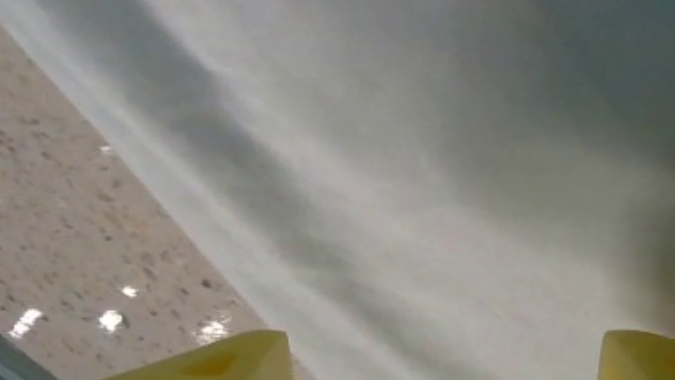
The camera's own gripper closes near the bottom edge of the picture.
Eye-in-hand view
(1) In the gripper frame, how far must I translate up or down so I'm aligned with the white t-shirt at (449, 25)?
a) 3.9cm down b) 3.9cm up
Solution: b
(2) What forward advance puts the fingertips level with the white t-shirt at (449, 25)?
a) 4.6cm b) 2.3cm
Solution: b
